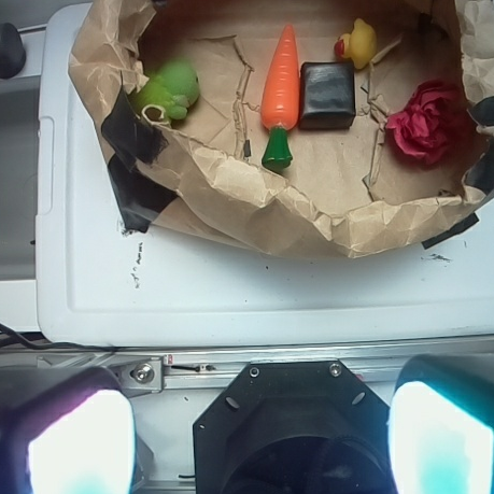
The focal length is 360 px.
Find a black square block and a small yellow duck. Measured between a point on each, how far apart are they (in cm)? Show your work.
Black square block: pixel (327, 93), depth ≈ 27.2 cm
Small yellow duck: pixel (356, 44), depth ≈ 27.5 cm
Gap across the image ≈ 5.0 cm
Depth gap = 27.5 - 27.2 = 0.3 cm
Total distance = √(gap across the image² + depth gap²) = √(5.0² + 0.3²) = 5.0 cm
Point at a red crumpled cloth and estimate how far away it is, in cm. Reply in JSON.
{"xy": [423, 124], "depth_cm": 25.8}
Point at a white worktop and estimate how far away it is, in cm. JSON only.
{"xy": [298, 290], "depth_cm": 28.2}
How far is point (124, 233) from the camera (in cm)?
29.0
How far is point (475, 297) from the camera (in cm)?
27.7
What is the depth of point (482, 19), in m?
0.19
